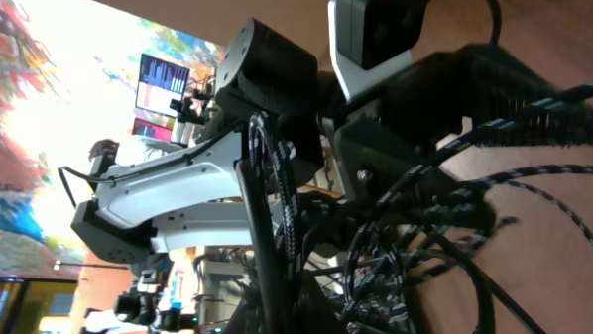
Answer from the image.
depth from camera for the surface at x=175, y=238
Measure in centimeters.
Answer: Looks like 43.0 cm.
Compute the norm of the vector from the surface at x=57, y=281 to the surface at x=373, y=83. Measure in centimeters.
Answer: 497.4 cm
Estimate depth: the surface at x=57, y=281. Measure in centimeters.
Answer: About 388.3 cm.
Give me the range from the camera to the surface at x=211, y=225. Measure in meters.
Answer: I'd estimate 0.436 m.
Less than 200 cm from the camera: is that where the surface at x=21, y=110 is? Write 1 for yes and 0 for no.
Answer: 0
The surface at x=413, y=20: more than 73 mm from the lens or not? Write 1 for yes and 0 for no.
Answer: 1
